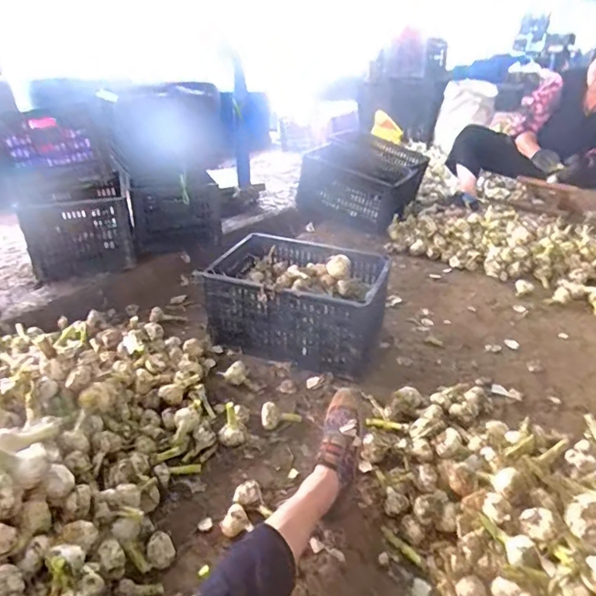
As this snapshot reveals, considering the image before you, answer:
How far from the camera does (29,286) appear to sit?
1354 mm

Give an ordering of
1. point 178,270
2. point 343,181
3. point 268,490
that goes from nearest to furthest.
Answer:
1. point 268,490
2. point 178,270
3. point 343,181

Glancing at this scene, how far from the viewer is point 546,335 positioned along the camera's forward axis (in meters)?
1.428

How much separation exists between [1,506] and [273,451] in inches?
19.99

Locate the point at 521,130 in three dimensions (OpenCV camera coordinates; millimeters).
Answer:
(1168, -873, 2453)

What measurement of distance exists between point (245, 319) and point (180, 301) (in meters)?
0.368

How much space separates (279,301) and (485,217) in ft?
4.105

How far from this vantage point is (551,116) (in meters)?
2.373

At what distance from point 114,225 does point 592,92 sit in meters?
2.205

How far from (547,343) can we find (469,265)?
48.6 cm

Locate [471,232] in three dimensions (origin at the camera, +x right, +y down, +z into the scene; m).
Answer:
(0.721, -0.271, 1.947)

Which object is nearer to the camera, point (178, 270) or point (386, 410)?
point (386, 410)

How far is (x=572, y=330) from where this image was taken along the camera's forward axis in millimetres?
1455

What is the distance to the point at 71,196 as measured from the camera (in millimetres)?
1738

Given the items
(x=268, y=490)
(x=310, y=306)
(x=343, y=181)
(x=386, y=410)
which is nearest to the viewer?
(x=268, y=490)

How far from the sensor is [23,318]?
4.088 feet

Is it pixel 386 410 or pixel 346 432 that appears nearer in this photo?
pixel 346 432

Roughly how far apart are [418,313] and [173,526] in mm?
991

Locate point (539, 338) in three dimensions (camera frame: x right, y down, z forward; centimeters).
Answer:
(72.8, 12.3, 141.1)

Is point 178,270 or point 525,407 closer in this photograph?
point 525,407

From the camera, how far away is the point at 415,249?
75.95 inches

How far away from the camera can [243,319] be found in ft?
4.187

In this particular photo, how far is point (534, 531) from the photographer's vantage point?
2.331 feet
